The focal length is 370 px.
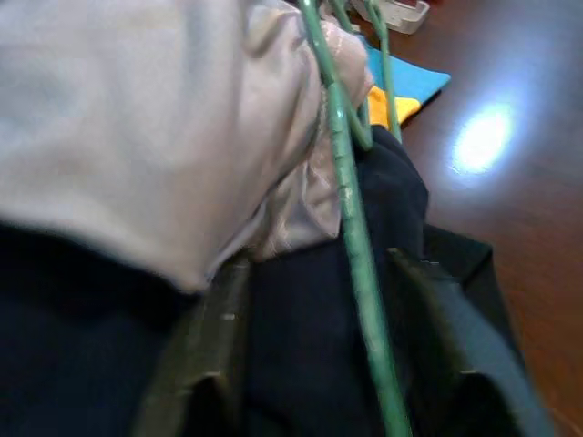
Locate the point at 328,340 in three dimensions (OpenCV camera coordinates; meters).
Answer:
(0.010, 0.035, 0.100)

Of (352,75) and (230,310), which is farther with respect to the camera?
(352,75)

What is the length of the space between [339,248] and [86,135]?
7.1cm

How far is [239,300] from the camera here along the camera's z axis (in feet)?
0.252

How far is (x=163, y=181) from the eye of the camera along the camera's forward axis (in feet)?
0.224

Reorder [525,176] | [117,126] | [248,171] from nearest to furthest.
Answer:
[117,126]
[248,171]
[525,176]

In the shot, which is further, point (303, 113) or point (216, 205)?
point (303, 113)

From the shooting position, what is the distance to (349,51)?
11.0 centimetres

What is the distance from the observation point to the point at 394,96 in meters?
0.230

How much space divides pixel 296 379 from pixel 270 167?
59 mm

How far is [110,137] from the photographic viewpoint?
0.227 ft

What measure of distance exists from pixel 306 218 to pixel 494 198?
0.396ft

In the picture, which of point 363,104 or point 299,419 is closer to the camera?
point 299,419

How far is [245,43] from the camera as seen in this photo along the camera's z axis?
9.7 cm

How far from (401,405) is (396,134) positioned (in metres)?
0.152

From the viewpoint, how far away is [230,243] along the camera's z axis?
10.2 cm

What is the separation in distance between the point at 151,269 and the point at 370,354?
0.202ft

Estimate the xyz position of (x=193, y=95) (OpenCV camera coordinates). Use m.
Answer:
(-0.022, -0.027, 0.084)

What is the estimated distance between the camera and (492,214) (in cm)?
18.0

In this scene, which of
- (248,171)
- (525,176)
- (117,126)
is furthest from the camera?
(525,176)

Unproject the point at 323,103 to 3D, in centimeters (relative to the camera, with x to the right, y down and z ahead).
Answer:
(0.9, -3.2, 10.7)

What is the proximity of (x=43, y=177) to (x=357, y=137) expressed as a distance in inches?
3.29

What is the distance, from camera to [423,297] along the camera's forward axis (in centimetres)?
9.3
